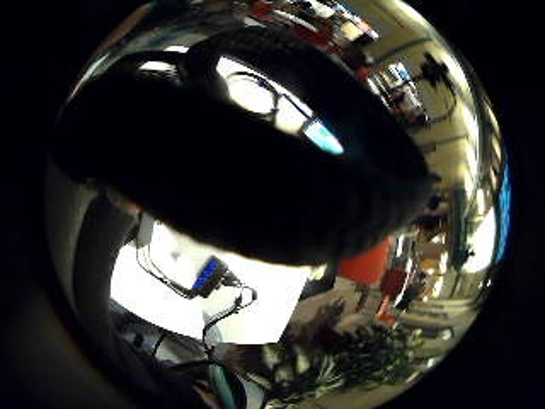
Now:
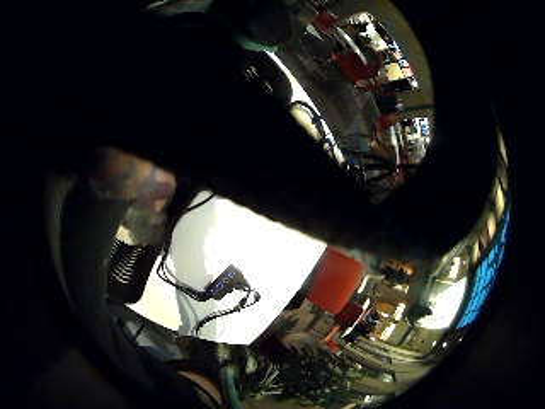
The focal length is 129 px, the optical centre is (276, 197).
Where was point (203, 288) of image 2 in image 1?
[188, 284]
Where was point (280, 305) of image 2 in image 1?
[293, 294]
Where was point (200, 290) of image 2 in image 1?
[185, 286]
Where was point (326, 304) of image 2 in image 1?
[363, 278]
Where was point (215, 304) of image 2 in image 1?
[212, 301]
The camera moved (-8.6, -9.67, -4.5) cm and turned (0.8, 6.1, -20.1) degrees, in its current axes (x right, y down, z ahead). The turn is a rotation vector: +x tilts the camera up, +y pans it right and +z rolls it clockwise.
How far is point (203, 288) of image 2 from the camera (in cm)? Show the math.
Match in image 1: (188, 284)
Lens distortion: too large to triangulate
Estimated depth ~ 21.8 cm
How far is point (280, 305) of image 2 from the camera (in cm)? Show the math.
Match in image 1: (293, 294)
Lens distortion: too large to triangulate
Estimated depth ~ 33.6 cm
